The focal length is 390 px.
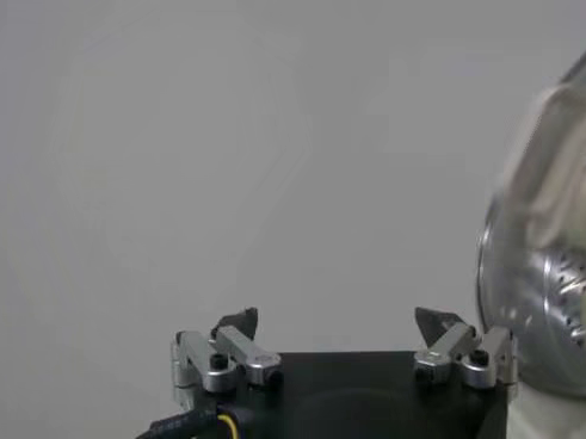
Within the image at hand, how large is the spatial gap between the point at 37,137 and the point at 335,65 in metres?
0.458

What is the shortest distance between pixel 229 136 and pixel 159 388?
0.424 m

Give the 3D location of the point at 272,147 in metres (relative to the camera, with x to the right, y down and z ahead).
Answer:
(-0.029, -0.105, 0.576)

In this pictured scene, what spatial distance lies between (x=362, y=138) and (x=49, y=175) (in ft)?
1.560

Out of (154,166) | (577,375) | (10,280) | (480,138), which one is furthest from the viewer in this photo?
(10,280)

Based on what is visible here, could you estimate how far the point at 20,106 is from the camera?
606mm

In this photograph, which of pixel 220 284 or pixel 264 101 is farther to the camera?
pixel 220 284

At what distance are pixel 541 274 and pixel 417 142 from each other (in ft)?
0.863

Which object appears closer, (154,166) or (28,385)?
(154,166)

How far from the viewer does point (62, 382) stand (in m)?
0.663

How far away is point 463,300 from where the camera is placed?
0.578 meters

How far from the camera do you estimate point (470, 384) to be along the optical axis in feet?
0.480

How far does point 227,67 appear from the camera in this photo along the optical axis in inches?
22.33

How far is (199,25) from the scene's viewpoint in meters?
0.563

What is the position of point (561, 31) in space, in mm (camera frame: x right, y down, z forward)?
(373, -261, 519)

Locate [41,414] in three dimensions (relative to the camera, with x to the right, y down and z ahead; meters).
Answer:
(-0.424, 0.329, 0.678)

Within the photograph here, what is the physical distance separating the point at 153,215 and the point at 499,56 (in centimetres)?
55.2

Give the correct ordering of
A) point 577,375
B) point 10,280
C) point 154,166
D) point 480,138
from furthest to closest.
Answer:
1. point 10,280
2. point 154,166
3. point 480,138
4. point 577,375

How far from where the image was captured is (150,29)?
0.571m

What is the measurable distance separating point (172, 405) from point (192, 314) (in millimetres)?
163

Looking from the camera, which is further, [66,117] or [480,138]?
[66,117]

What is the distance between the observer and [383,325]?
1.965ft

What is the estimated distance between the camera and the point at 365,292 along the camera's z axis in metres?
0.594
